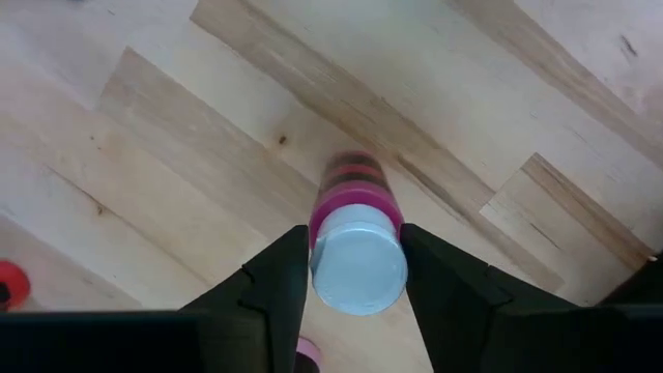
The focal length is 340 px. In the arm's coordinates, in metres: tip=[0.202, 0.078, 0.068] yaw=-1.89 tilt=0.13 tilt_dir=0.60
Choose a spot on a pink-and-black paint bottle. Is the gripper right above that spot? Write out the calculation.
Pink-and-black paint bottle: at (356, 233)
Where the gripper would land: (362, 242)
Gap right in the picture ≈ -0.002 m
Gap up in the picture ≈ 0.011 m
Picture right, in the arm's axes = (cos(yaw), sin(yaw)) = (cos(-1.89), sin(-1.89)) = (-0.314, -0.949)
Picture up, in the arm's axes = (-sin(yaw), cos(yaw)) = (0.949, -0.314)
Move = gap right * picture right + gap up * picture up = -0.002 * (-0.314, -0.949) + 0.011 * (0.949, -0.314) = (0.011, -0.002) m
New position = tip + move = (0.202, 0.078) + (0.011, -0.002) = (0.213, 0.076) m
Length of the move = sqrt(0.011^2 + (-0.002)^2) = 0.011 m
Lined up (within 0.02 m)? 0.011 < 0.02, so yes
